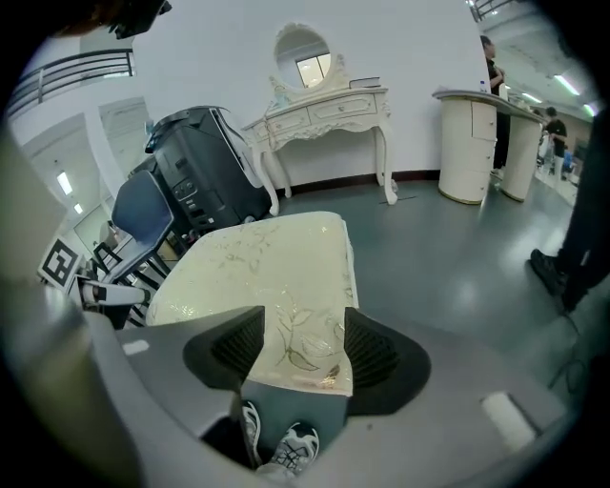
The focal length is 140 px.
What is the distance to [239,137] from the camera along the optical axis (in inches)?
42.88

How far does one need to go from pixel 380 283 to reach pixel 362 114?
3.145ft

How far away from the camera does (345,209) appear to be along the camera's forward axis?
1121 millimetres

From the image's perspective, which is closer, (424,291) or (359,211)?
(424,291)

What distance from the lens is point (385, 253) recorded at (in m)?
0.710

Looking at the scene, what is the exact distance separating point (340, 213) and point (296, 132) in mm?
668

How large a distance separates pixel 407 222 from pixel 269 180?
111.4cm

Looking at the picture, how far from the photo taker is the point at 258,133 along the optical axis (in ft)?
2.976

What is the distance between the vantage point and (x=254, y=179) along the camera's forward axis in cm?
125.4

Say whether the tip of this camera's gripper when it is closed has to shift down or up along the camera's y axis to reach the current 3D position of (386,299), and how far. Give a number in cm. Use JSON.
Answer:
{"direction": "down", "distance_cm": 20.8}

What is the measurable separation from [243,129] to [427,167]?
1680 millimetres

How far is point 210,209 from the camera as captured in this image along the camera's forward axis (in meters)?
0.979

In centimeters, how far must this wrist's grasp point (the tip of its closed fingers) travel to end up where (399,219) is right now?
100.6

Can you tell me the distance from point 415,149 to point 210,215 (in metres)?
1.879

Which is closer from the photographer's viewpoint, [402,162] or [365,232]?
[365,232]

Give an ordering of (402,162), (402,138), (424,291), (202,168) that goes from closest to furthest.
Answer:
(424,291) → (202,168) → (402,138) → (402,162)

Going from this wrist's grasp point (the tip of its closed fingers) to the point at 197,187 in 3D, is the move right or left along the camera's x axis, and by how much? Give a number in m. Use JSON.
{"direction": "left", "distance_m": 0.763}

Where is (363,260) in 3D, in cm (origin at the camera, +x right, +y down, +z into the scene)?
(31.2, 11.9, 72.1)

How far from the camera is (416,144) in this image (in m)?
0.981

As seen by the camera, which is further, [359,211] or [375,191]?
[375,191]

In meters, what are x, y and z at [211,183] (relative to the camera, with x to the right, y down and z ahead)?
(-0.664, -0.390, 0.894)

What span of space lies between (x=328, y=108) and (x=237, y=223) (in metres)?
1.032

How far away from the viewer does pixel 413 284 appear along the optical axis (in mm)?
538

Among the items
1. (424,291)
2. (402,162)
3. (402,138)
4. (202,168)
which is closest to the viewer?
(424,291)

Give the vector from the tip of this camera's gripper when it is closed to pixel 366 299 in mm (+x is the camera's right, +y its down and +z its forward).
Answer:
(274, 212, 458)

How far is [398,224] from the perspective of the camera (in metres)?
0.829

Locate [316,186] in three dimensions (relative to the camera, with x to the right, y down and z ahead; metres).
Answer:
(0.140, -0.569, 1.531)
